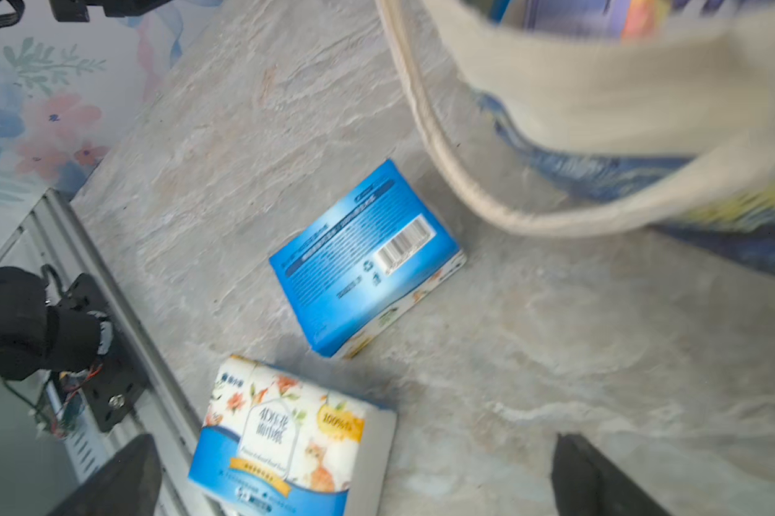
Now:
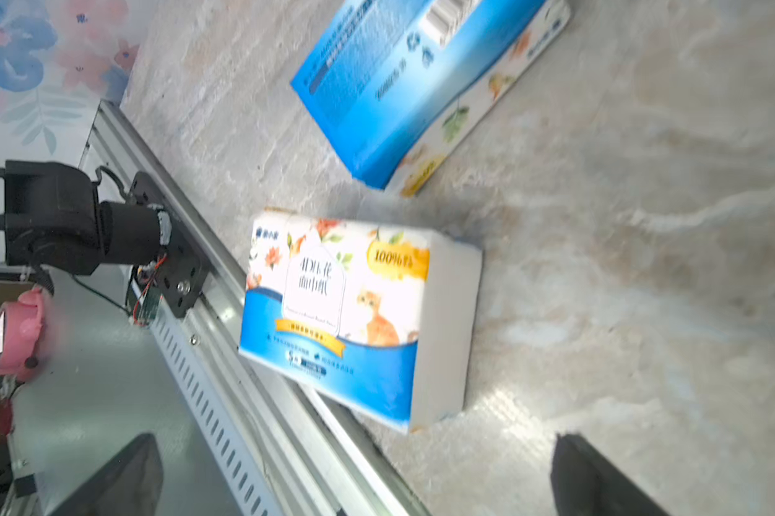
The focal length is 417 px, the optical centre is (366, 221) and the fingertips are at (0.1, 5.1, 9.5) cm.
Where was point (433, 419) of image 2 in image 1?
out of view
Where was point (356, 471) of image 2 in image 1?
out of view
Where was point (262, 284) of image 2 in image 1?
[221, 424]
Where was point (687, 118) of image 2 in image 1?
[528, 346]
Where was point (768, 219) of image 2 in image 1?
[566, 423]
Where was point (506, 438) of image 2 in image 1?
out of view
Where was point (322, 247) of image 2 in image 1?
[281, 402]
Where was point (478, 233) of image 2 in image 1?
[394, 398]
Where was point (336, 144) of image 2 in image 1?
[301, 319]
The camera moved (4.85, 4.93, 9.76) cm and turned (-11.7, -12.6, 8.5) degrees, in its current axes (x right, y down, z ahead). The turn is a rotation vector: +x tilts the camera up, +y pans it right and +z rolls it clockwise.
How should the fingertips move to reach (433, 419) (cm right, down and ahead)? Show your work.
In image 1: out of view, so can't triangulate
Depth: about 22.2 cm
Right of the camera: about 3.6 cm
Down from the camera: about 9.9 cm
Offset = (right, down, depth) - fingertips = (3.6, 9.9, 22.2) - (0.1, 5.1, 9.5) = (3.5, 4.8, 12.7) cm
If I closed now, would that point be between the fingertips? no
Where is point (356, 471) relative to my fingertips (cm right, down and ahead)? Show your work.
In image 1: out of view, so can't triangulate
Depth: about 28.8 cm
Right of the camera: about -0.6 cm
Down from the camera: about 16.1 cm
Offset = (right, down, depth) - fingertips = (-0.6, 16.1, 28.8) - (0.1, 5.1, 9.5) = (-0.7, 11.0, 19.3) cm
If I closed now, would that point be between the fingertips? no
